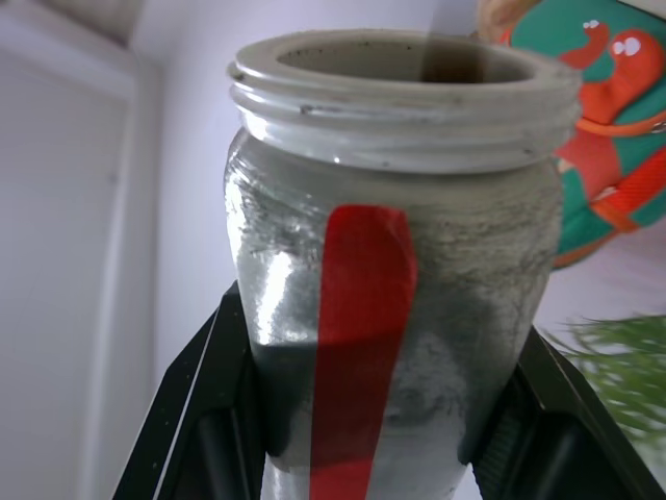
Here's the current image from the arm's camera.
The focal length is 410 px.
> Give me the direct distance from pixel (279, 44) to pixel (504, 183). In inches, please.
1.6 inches.
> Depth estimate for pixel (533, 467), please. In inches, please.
2.5 inches.
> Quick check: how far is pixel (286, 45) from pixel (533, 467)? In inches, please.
3.0 inches.
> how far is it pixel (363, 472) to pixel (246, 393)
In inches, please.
0.9 inches.
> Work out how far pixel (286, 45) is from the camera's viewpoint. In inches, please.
2.5 inches.
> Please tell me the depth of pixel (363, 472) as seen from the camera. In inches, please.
2.7 inches.
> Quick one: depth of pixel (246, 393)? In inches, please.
2.5 inches.
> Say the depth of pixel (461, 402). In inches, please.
2.4 inches.
